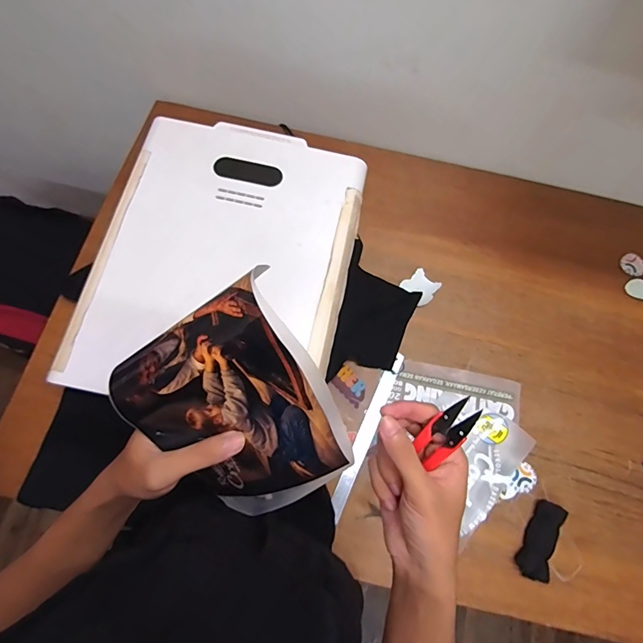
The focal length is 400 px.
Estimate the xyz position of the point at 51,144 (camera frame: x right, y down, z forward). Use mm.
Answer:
(-1031, -676, 1526)

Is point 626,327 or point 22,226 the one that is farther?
point 22,226

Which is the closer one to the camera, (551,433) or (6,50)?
(551,433)

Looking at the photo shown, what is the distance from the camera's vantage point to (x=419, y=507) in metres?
0.294

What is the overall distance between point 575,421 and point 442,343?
0.294m

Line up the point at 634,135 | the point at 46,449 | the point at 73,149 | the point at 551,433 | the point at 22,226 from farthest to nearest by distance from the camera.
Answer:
the point at 73,149 → the point at 22,226 → the point at 634,135 → the point at 551,433 → the point at 46,449

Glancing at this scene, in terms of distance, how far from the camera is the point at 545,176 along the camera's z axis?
99.1 centimetres

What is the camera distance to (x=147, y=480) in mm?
282

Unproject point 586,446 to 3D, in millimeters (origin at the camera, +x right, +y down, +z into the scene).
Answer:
(511, 240, 770)

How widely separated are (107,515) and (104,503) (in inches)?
0.75

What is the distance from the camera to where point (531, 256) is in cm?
89.1

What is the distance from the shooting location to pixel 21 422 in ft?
2.382

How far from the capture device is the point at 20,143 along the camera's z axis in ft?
4.870

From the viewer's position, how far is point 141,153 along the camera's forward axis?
71.4cm

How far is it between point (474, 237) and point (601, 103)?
37.6cm

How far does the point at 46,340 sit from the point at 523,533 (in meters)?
0.948

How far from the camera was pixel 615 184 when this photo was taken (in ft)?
3.182

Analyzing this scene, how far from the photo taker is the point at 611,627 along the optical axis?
2.227 ft

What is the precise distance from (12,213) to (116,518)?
1.120m

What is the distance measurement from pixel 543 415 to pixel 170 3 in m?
1.664

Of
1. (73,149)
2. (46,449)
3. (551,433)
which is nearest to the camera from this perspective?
(46,449)

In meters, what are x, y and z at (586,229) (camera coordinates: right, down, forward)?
(0.618, -0.214, 0.931)
